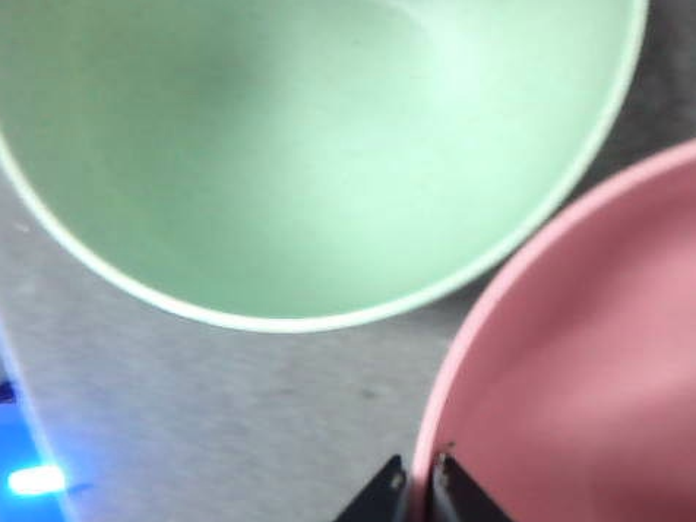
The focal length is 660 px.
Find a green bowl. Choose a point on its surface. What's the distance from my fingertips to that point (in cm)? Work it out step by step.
Where the fingertips would meet: at (426, 504), depth: about 12.3 cm
Green bowl: at (268, 164), depth: about 20.8 cm
Ahead = object depth - fingertip depth = 20.8 - 12.3 = 8.5 cm
Right of the fingertips: about -4.9 cm
Down from the fingertips: about -8.7 cm
Straight-line distance = sqrt(ahead^2 + right^2 + down^2) = sqrt(8.5^2 + (-4.9)^2 + (-8.7)^2) = 13.1 cm
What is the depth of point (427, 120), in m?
0.20
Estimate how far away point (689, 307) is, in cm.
16.7
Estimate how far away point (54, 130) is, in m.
0.16
